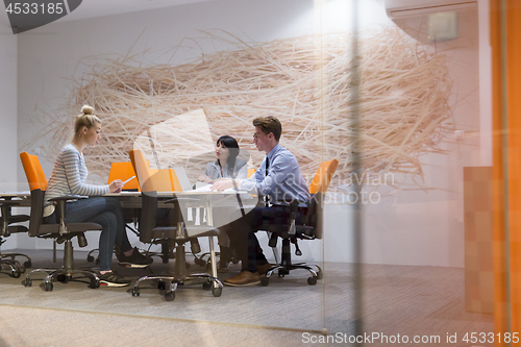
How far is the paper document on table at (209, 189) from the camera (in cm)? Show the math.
Edges: (193, 189), (236, 191)
Physical size ~ 30.7 cm
Apparent size = sqrt((236 - 193)**2 + (191 - 189)**2) = 43 px
Focal length ~ 420 px
Depth = focal length * physical size / apparent size = 420 * 30.7 / 43 = 299.9 cm
